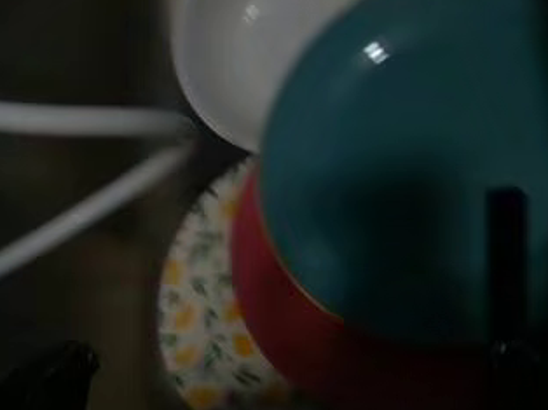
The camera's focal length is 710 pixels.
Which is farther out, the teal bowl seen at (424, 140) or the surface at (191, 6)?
The surface at (191, 6) is the more distant one.
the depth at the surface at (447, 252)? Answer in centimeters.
It's about 33.2 centimeters away.
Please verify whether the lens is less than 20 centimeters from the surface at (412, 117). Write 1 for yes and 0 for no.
0
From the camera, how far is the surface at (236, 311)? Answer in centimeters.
Maybe 41.8 centimeters.
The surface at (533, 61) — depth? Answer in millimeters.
I'd estimate 338 millimeters.
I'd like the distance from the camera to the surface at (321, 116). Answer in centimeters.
38.7 centimeters.
